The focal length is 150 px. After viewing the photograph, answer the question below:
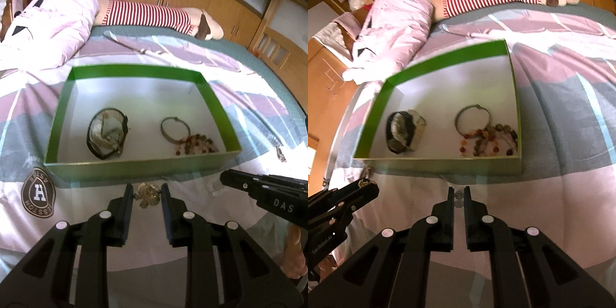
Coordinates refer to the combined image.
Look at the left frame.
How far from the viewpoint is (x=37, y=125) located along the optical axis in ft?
0.720

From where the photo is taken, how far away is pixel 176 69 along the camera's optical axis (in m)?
0.268

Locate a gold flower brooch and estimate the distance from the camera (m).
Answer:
[148, 195], 0.121 m

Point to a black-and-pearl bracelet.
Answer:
(107, 135)

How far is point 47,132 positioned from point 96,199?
0.522 ft

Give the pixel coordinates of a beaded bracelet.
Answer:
[196, 143]

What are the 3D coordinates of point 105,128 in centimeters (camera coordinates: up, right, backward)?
(4.5, -8.5, -24.6)

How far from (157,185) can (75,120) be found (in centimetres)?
19.1

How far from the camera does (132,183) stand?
0.711ft

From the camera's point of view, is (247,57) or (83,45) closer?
(83,45)

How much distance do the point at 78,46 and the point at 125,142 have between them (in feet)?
1.360

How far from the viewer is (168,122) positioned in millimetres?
282

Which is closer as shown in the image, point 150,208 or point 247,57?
point 150,208

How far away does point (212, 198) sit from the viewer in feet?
0.759

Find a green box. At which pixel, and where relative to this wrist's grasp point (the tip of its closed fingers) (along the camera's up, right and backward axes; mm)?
[141,167], offset (16, -7, -42)

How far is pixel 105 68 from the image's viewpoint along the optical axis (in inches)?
9.24

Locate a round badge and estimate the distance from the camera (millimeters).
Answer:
(38, 191), 173 millimeters

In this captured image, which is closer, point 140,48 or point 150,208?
point 150,208

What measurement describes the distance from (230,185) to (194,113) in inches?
7.75

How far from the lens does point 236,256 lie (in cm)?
4.5

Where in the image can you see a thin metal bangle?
(175, 129)

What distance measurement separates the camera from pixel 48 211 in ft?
0.540

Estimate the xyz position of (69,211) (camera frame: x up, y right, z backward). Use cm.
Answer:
(-8.5, -12.2, -17.5)
